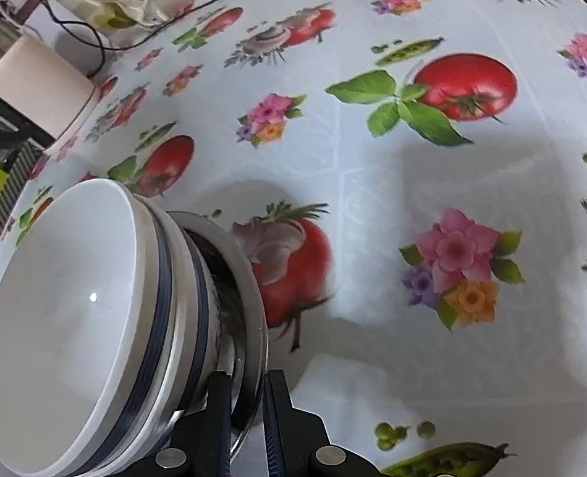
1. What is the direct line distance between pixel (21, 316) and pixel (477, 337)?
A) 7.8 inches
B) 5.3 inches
A) 7.8 inches
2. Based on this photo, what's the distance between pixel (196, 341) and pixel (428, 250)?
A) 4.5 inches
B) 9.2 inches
A) 4.5 inches
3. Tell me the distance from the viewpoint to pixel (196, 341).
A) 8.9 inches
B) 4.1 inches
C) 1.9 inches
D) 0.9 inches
B) 4.1 inches
